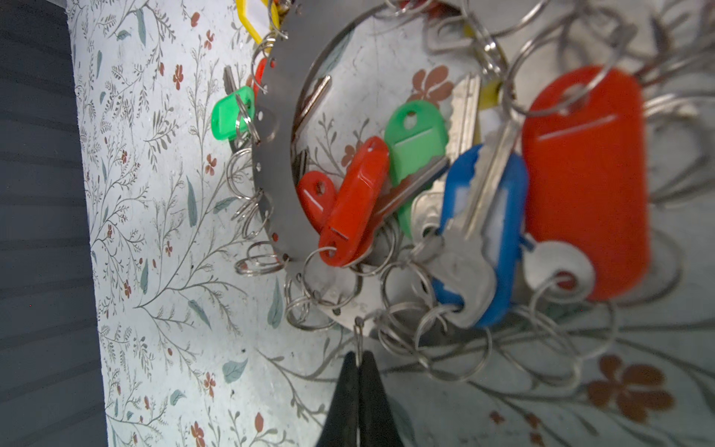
Depth estimate for the point at (588,365), please. In centimeters, please.
6.7 centimeters.
what's the real distance the point at (114,302) to the point at (628,16)
In centimeters, please.
43.1 centimeters.
What depth would a depth sensor at the camera report for the point at (250,240) in centimeters?
14.6 centimeters.
What depth does the camera see the point at (234,392) at in centimeters?
15.8 centimeters.
Which lies at a shorter distance from the camera: the point at (628,16) or the point at (114,302)?
The point at (628,16).
